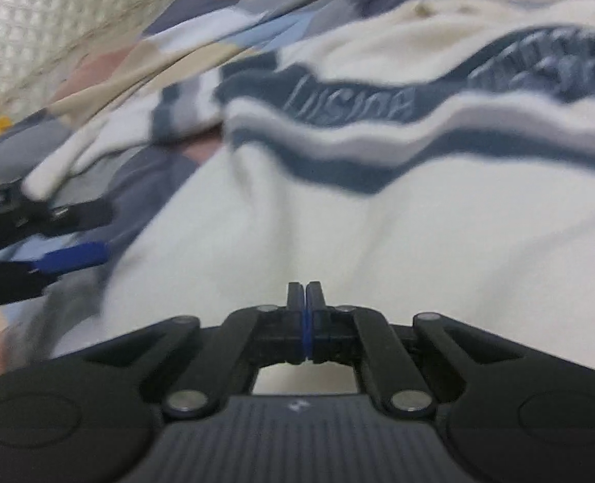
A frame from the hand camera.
Looking at this photo, what's the depth of point [559, 240]? Roughly is fine.
about 16 cm
Ranking point [501, 301] and point [70, 306] by distance from the camera, which comes out farther?
point [70, 306]
Which object lies further away from the lens, point [288, 163] or point [425, 65]?
point [425, 65]
What's the distance from my viewpoint to point [538, 137]? Roughly is fine.
about 21 cm
Estimate, in the real 3D scene, the distance from point [259, 183] to point [425, 65]. Roughly is fine.
about 24 cm
How much distance separates the camera from point [259, 183]? Roughly is fine.
about 26 cm
Distance of point [501, 301] relative to point [70, 306]? Roughly is fine.
about 32 cm
Calculate the distance from point [288, 163] to point [538, 137]. Roughly is fine.
about 19 cm
